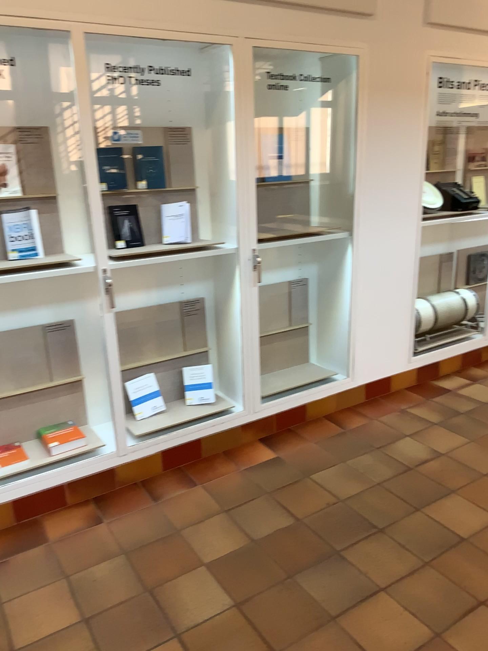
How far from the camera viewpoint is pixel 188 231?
3018mm

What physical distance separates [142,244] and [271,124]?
1.15 metres

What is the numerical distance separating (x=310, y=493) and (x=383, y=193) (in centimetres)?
187

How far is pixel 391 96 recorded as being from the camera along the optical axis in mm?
3211

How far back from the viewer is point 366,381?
3.65 meters

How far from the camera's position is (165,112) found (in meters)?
2.88

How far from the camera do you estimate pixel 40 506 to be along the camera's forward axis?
2.57m

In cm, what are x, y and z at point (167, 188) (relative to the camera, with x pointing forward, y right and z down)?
(294, -41, -71)

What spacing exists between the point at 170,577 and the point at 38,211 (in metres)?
1.76

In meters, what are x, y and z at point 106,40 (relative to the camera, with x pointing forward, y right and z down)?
(2.58, -0.65, -1.33)

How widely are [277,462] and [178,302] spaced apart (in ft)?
3.51

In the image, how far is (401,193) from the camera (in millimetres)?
3451

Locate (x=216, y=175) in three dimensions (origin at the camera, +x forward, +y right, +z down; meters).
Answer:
(3.00, -0.15, -0.79)

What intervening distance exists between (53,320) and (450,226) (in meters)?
3.12

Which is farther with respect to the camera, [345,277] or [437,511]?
[345,277]

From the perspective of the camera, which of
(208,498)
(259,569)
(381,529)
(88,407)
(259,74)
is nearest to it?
(259,569)

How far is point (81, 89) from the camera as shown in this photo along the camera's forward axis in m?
2.56

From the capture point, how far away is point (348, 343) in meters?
3.49

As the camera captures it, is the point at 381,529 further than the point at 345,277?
No

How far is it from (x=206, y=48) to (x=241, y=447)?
84.5 inches

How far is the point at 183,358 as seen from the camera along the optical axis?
3242 mm

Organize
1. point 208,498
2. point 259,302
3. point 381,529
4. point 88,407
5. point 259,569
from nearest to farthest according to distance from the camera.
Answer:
1. point 259,569
2. point 381,529
3. point 208,498
4. point 88,407
5. point 259,302

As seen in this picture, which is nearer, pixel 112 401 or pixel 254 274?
pixel 112 401
